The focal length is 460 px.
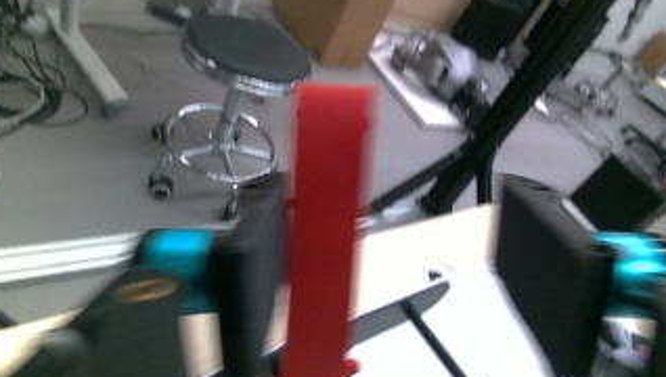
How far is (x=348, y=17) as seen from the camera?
2.19 m

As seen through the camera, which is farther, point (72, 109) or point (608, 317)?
point (72, 109)

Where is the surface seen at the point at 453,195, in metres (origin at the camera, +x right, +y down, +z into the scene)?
(0.427, 0.026, 1.599)

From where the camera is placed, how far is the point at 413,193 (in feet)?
5.54

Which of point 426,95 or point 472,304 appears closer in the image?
point 472,304

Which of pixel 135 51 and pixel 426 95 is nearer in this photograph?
pixel 135 51

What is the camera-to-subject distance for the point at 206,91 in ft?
5.51

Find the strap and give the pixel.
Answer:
[327, 252]

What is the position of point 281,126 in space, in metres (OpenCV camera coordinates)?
(-0.192, -0.233, 1.723)

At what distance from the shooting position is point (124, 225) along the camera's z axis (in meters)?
1.13

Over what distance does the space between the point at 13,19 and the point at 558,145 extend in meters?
2.87

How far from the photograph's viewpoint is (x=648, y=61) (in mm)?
3869

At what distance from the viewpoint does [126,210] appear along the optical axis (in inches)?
45.81

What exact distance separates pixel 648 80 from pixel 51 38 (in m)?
4.55

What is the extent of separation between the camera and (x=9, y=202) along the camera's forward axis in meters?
1.05

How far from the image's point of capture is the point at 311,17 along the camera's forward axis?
2.31 metres

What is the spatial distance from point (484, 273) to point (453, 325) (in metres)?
0.11

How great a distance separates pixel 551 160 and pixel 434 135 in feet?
3.02
